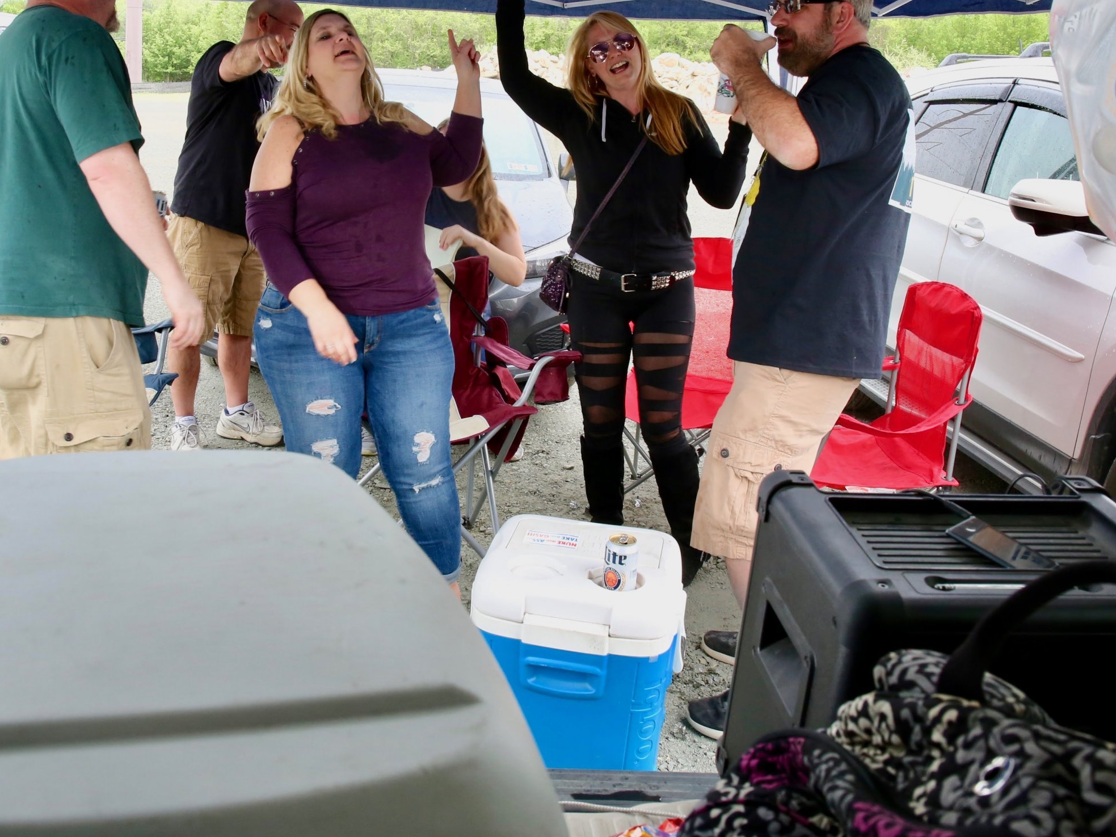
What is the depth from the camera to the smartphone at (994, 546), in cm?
127.1
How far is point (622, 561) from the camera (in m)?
2.08
